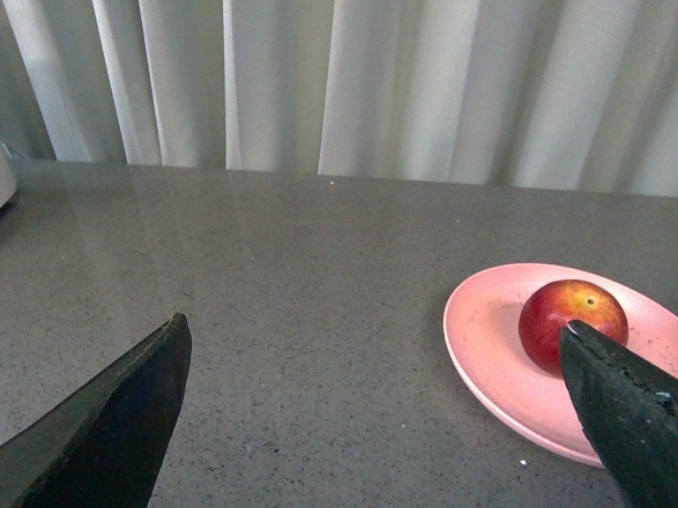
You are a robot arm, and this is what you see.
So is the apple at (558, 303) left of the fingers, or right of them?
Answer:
Relative to the end effector, the apple at (558, 303) falls on the right.
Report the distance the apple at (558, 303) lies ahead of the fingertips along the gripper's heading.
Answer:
The along-axis distance from the fingertips to the apple at (558, 303) works out to 21.2 centimeters.
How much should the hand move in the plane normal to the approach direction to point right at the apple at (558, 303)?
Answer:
In gripper coordinates, pointing the fingers straight at the apple at (558, 303) calls for a shift of 17.4 centimeters to the right and 15.8 centimeters down.
